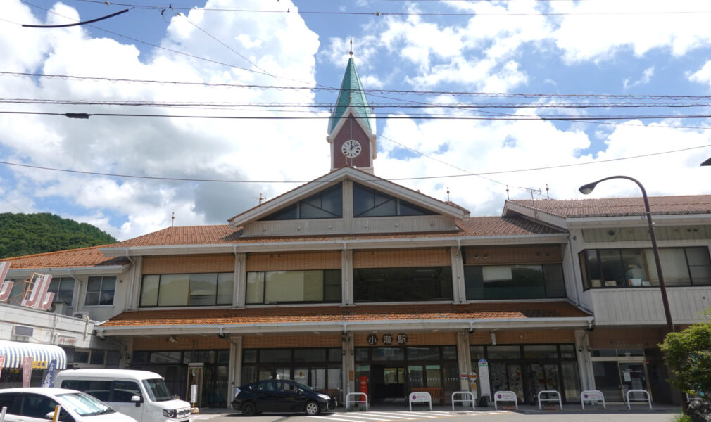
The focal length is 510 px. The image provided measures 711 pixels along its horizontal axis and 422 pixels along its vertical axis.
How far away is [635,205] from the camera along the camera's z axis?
76.5ft

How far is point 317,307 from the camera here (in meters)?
22.2

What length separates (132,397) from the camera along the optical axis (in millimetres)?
12391

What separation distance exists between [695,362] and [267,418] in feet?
41.0

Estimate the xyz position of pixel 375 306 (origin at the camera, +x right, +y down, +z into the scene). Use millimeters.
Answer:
(855, 4065, 21938)

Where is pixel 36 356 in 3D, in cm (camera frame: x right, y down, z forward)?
(-997, 456, 1608)

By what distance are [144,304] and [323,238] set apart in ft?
28.2

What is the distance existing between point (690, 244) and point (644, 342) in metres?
4.32

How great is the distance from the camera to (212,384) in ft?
71.7

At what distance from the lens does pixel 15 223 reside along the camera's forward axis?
41500mm

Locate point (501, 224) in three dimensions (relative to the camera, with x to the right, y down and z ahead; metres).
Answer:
(7.03, 0.63, 24.77)

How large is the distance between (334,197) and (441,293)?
659 cm

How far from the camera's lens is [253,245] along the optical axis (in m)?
22.4

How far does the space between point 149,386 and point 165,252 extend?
1100 cm

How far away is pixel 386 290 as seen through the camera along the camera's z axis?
2253 centimetres

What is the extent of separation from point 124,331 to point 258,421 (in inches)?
302

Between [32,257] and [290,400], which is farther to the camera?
[32,257]

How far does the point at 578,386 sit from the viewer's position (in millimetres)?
20859

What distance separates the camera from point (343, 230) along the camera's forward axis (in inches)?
930

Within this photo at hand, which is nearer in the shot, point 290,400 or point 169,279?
point 290,400
